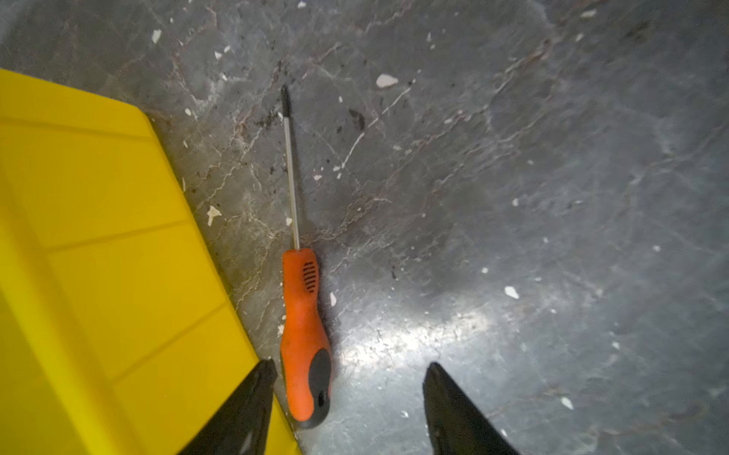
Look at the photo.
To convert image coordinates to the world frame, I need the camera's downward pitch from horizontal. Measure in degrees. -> 75
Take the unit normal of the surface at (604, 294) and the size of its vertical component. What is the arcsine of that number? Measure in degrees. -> 90
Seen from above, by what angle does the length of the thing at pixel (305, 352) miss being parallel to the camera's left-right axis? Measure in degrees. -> 80
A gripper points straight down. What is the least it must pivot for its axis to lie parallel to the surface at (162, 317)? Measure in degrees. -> 0
